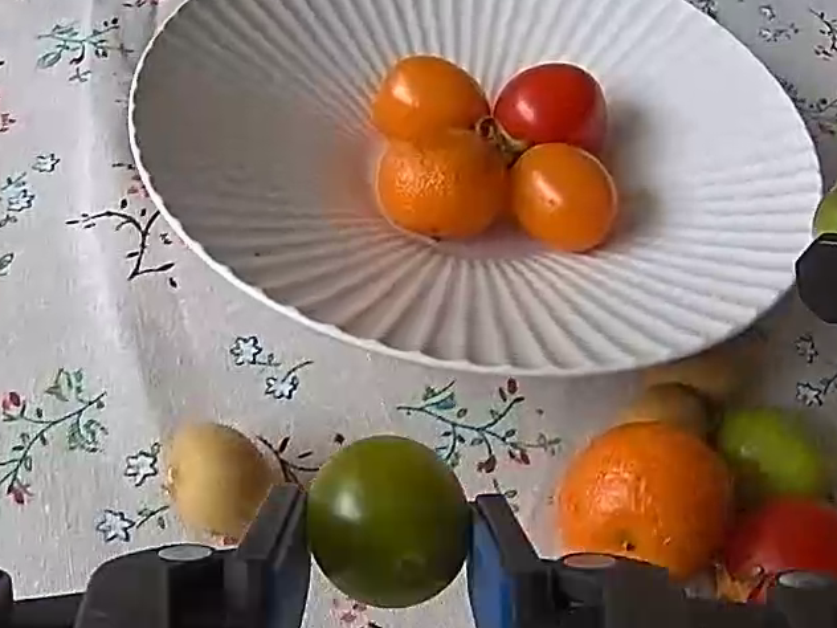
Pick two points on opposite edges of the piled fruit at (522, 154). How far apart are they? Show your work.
Physical span ≈ 6.3 cm
Edge pixels: (385, 147), (599, 159)
Apparent span = √((599 - 385)² + (159 - 147)²) = 214 px
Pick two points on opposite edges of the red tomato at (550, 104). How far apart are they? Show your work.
Physical span ≈ 3.5 cm
Edge pixels: (496, 99), (606, 110)
Apparent span = √((606 - 496)² + (110 - 99)²) = 111 px
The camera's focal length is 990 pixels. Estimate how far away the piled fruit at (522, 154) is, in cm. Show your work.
Distance = focal length × physical span / apparent span = 990 × 6.3 / 214 = 29.1 cm
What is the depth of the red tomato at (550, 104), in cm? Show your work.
Distance = focal length × physical span / apparent span = 990 × 3.5 / 111 = 31.2 cm
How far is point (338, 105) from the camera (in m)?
0.32
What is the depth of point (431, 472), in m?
0.15
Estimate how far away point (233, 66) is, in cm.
30.8
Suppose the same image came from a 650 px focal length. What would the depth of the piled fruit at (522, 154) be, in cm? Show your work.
Distance = focal length × physical span / apparent span = 650 × 6.3 / 214 = 19.1 cm
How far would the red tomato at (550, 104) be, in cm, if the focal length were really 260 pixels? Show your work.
Distance = focal length × physical span / apparent span = 260 × 3.5 / 111 = 8.2 cm
